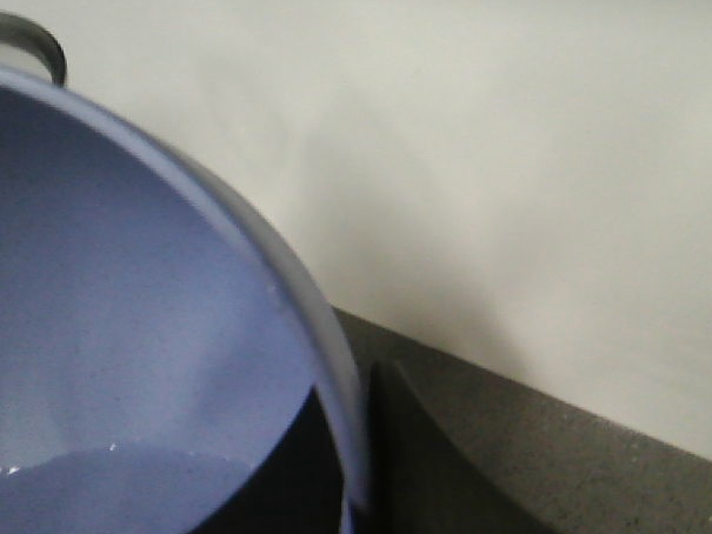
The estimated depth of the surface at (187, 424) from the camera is 16.4 centimetres.
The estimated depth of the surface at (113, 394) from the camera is 16.7 centimetres.
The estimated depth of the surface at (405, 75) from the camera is 30.1 centimetres.
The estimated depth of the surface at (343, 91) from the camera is 32.6 centimetres.
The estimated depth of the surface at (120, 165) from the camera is 13.3 centimetres.
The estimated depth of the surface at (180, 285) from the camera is 15.5 centimetres.
